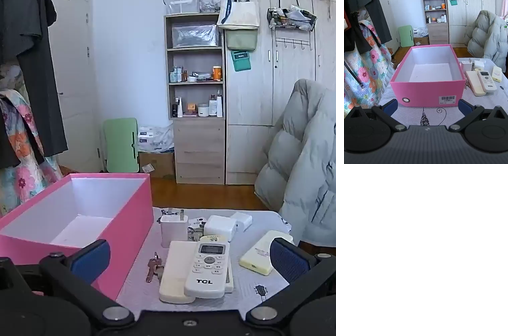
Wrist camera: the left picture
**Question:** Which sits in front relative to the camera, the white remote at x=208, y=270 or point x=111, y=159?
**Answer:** The white remote at x=208, y=270

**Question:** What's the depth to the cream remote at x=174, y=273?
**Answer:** 35.5cm

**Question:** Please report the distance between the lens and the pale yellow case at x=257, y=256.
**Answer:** 37.8cm

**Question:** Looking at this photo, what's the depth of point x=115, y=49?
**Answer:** 231.7cm

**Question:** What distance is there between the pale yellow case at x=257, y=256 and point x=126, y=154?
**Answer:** 242.9cm

